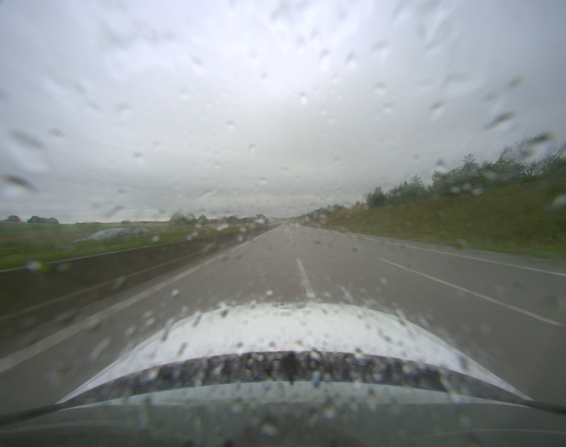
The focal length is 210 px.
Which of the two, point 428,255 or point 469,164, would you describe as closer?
point 428,255

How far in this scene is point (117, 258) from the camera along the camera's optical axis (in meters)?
5.06

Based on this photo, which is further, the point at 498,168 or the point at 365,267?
the point at 498,168

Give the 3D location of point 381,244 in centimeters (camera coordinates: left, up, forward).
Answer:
(-673, -154, 1512)

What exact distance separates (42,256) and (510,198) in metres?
29.8

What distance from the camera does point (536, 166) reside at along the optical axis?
2260 centimetres

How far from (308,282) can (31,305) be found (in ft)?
16.6

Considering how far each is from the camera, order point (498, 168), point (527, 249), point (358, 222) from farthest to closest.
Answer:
point (358, 222) > point (498, 168) > point (527, 249)

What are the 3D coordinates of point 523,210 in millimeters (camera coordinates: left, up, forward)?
(-17422, 830, 15627)

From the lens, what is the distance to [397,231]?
26.7 meters

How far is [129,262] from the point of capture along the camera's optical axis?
17.8 feet

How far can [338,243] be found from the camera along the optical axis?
15.8 m

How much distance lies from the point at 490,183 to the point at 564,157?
6217 mm

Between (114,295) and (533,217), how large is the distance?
21.9 m

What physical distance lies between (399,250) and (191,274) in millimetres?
10324

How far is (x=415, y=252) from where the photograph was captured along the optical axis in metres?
10.6

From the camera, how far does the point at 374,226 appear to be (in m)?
35.3

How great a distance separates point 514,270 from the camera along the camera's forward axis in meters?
6.52

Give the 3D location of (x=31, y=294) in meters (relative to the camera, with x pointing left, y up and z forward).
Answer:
(4.02, -1.13, 3.33)

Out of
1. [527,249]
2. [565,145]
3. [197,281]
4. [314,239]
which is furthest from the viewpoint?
[565,145]

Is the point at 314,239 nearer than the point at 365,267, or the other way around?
the point at 365,267

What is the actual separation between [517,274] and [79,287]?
10748mm

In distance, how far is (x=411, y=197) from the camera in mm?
41670
